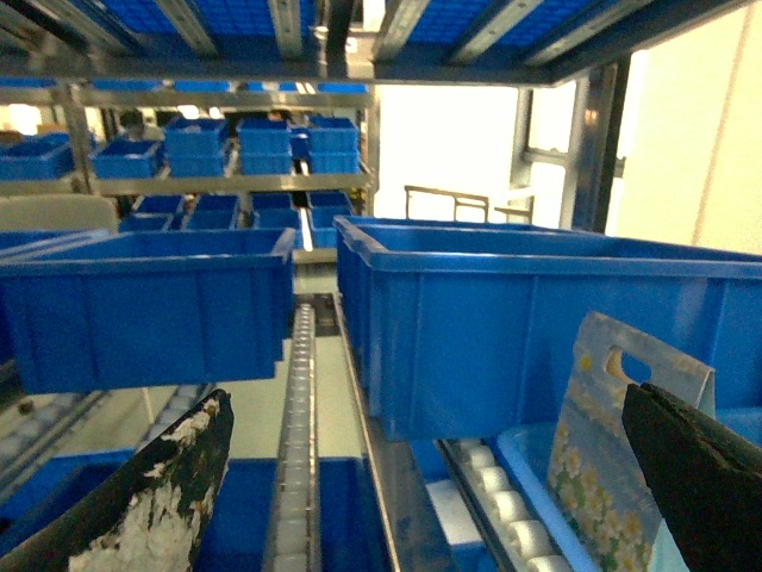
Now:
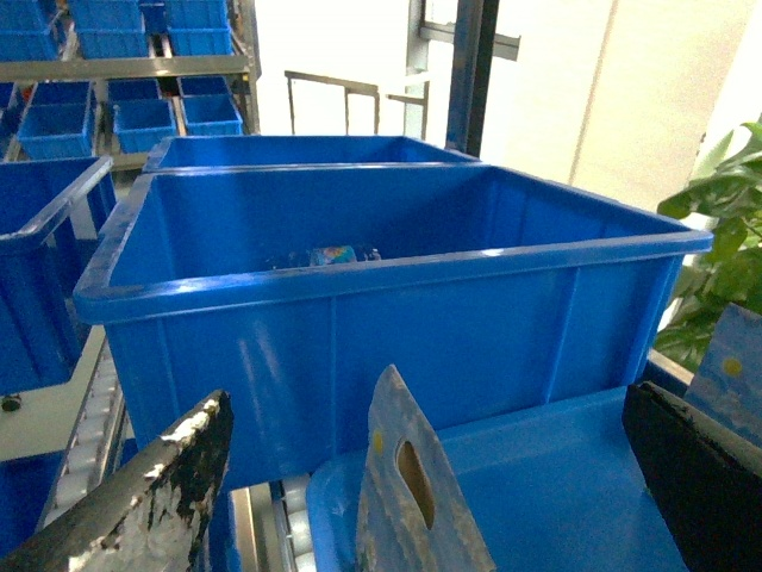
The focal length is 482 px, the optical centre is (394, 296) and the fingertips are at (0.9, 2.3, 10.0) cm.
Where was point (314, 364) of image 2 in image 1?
[516, 329]
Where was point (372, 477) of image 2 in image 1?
[573, 401]
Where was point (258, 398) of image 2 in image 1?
[472, 353]
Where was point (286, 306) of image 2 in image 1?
[503, 278]
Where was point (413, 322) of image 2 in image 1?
[590, 309]
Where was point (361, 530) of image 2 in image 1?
[558, 456]
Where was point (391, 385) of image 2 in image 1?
[596, 320]
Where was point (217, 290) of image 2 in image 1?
[462, 257]
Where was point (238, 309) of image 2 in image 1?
[473, 274]
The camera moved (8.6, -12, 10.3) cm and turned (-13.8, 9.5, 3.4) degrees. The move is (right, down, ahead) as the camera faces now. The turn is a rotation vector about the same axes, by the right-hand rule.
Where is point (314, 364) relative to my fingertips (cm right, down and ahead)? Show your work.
In image 1: (516, 329)
Lens distortion: small
Corrected for the turn = (516, 329) rotated by (13.8, -9.5, -3.4) degrees = (433, 208)
Parallax in y = 208 - 364 = -156 px
Pixels from centre = 208 - 296 = -88 px
Depth = (focal length * move down - pixels from centre * move ahead) / parallax = (482 * (-12) - (-88) * 10.3) / (-156) = (-5784 - (-906.4)) / (-156) = -4877.6 / (-156) = 31.3 cm
Right of the camera = (x - centre x) * depth / focal length = (314 - 394) * 31.3 / 482 = -5.2 cm
Down from the camera = (y - centre y) * depth / focal length = (364 - 296) * 31.3 / 482 = 4.4 cm
From the fingertips = (right, down, depth) - fingertips = (-5.2, 4.4, 31.3) - (0.9, 2.3, 10.0) = (-6.1, 2.1, 21.3) cm
Between the fingers? no
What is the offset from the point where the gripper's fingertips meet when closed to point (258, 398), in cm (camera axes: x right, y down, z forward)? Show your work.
In image 1: (472, 353)
Lens distortion: small
Corrected for the turn = (472, 353) rotated by (13.8, -9.5, -3.4) degrees = (391, 234)
Parallax in y = 234 - 398 = -164 px
Pixels from centre = 234 - 296 = -62 px
Depth = (focal length * move down - pixels from centre * move ahead) / parallax = (482 * (-12) - (-62) * 10.3) / (-164) = (-5784 - (-638.6)) / (-164) = -5145.4 / (-164) = 31.4 cm
Right of the camera = (x - centre x) * depth / focal length = (258 - 394) * 31.4 / 482 = -8.9 cm
Down from the camera = (y - centre y) * depth / focal length = (398 - 296) * 31.4 / 482 = 6.6 cm
From the fingertips = (right, down, depth) - fingertips = (-8.9, 6.6, 31.4) - (0.9, 2.3, 10.0) = (-9.8, 4.3, 21.4) cm
Between the fingers? no
